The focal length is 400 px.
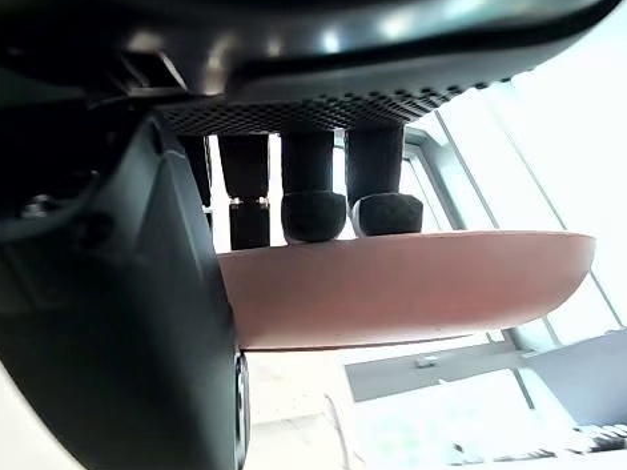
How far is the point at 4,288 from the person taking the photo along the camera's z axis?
0.04 meters

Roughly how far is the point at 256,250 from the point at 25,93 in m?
0.06

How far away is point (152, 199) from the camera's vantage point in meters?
0.05

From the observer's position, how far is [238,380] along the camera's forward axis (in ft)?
0.29

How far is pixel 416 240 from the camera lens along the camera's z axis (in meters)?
0.10

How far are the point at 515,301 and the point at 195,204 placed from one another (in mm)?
83

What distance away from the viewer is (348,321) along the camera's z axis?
0.331 ft

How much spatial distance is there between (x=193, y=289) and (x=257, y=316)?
0.123ft

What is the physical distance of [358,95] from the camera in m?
0.08

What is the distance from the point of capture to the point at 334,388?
871mm

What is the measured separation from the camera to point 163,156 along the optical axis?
59 millimetres

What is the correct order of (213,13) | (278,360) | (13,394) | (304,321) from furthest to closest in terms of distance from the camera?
(278,360) > (13,394) > (304,321) > (213,13)

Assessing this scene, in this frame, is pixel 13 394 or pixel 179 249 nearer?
pixel 179 249

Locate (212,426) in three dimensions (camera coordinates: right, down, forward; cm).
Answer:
(-1.7, 3.3, 6.7)

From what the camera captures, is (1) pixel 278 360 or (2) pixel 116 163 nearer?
(2) pixel 116 163

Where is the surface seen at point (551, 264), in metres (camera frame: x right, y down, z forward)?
(0.060, 0.008, 0.108)

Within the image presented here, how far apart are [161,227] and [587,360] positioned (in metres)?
1.10

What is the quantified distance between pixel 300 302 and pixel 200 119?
0.05m

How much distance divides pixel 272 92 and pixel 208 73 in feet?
0.04

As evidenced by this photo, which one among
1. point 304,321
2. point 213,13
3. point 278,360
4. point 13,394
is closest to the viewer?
point 213,13

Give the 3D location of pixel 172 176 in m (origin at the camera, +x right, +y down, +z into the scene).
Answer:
(-0.022, -0.009, 0.061)

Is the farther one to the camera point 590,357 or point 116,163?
point 590,357

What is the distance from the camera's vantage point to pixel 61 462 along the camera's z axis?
1.755 feet
